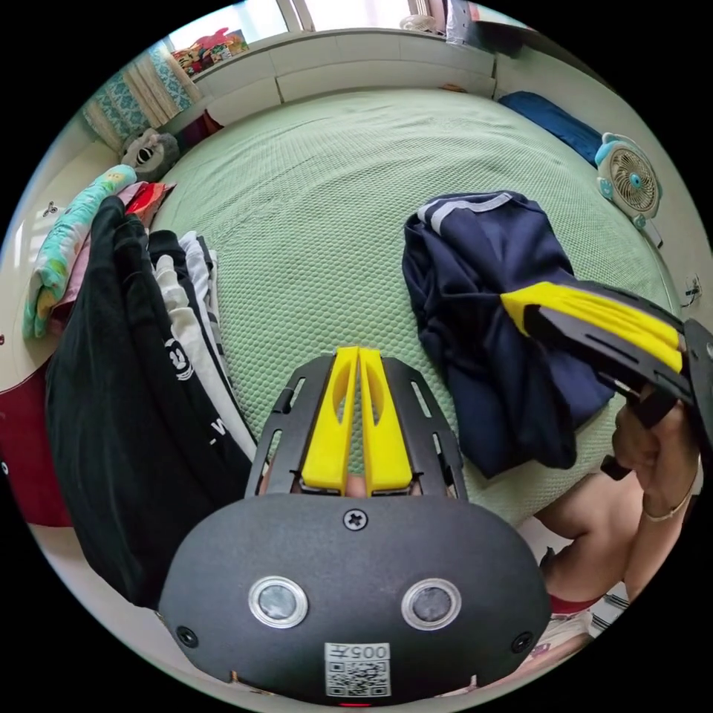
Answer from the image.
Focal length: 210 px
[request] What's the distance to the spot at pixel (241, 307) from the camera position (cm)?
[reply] That's 24.2 cm.
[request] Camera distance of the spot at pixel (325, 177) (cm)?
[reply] That's 27.9 cm.
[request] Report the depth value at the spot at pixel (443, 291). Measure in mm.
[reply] Its depth is about 173 mm.
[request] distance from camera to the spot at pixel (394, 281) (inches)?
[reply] Close to 9.2 in.
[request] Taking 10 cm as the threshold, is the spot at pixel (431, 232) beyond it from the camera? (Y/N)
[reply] Y.
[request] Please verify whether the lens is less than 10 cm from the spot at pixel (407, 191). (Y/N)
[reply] N.
